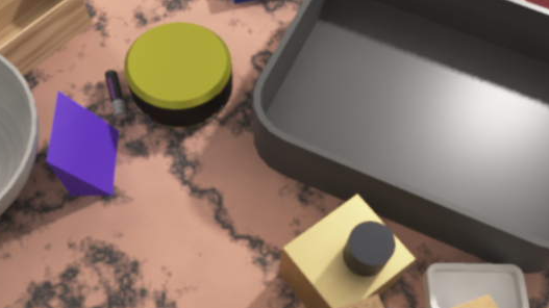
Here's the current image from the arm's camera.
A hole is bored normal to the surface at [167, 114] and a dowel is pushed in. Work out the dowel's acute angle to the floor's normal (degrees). 90°
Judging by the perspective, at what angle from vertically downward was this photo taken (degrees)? 29°
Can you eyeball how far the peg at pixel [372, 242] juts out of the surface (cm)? 2.4 cm
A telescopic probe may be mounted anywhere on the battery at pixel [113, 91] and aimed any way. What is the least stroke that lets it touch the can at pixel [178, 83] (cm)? 0.7 cm
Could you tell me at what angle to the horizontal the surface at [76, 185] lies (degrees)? 90°
